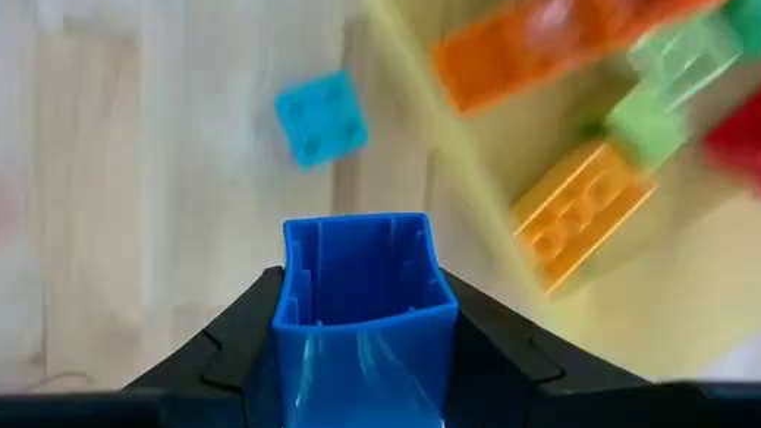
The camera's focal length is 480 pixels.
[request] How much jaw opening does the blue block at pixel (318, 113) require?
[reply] 3.2cm.
